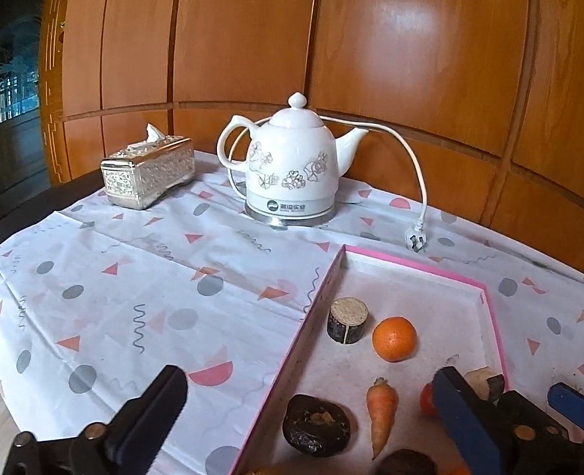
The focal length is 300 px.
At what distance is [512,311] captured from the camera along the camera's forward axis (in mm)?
307

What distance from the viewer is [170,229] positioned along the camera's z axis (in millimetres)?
424

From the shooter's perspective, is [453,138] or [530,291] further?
[453,138]

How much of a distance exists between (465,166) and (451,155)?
0.105ft

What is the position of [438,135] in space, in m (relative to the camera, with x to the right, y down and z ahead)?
(0.252, -0.187, 0.455)

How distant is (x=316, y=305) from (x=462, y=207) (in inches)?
14.99

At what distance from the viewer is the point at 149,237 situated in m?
0.400

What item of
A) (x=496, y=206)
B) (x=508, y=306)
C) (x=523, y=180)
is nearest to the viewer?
(x=508, y=306)

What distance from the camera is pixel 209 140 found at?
0.671m

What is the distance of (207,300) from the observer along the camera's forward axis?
293 millimetres

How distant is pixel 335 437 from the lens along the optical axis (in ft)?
0.483

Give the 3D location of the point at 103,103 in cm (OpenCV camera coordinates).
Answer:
(-62.9, -47.2, 78.2)

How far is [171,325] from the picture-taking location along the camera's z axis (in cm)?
26.0

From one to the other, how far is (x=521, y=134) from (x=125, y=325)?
62.7 centimetres

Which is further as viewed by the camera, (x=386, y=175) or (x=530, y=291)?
(x=386, y=175)

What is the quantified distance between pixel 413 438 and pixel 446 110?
482 mm

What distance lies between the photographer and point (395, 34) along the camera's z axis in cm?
40.4

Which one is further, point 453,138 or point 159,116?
point 159,116

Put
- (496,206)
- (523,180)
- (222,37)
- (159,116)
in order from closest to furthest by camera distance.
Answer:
(523,180) < (496,206) < (222,37) < (159,116)

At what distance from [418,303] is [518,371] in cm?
14.3

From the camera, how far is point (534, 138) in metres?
0.363

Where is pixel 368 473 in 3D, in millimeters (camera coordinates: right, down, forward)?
(49, 153, 145)

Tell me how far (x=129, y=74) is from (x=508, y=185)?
97.8 cm
